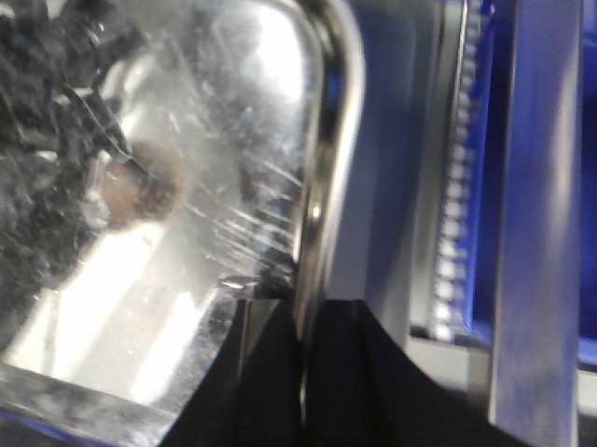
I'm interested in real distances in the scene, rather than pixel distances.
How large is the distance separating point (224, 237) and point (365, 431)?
8.7cm

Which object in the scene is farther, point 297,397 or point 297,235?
point 297,235

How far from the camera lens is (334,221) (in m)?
0.132

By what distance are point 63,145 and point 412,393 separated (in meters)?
0.144

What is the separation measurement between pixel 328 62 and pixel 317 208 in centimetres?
4.4

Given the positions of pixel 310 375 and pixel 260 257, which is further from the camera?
pixel 260 257

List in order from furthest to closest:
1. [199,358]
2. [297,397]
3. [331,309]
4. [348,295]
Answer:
[348,295], [199,358], [331,309], [297,397]

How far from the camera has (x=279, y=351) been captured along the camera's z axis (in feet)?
0.297

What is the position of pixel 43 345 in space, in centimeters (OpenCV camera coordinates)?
(-9.0, 4.9, 16.5)

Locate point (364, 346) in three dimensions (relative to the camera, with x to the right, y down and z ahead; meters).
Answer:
(0.013, 0.028, 0.093)

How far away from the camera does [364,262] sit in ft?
0.946

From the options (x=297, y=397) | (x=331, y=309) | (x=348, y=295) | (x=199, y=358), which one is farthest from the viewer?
(x=348, y=295)

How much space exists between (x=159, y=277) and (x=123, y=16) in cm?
8.9

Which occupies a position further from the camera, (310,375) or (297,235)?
(297,235)

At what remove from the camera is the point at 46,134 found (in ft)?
0.539

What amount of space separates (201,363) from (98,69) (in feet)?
0.346

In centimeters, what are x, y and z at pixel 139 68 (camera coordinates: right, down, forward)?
(-5.3, -4.7, 15.5)

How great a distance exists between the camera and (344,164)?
0.454 feet

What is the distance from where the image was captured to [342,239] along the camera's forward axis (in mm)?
291

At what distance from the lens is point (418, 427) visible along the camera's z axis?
6.3cm

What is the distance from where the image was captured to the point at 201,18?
0.150 m

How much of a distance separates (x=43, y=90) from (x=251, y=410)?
0.468 feet

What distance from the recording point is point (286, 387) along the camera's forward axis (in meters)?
0.080
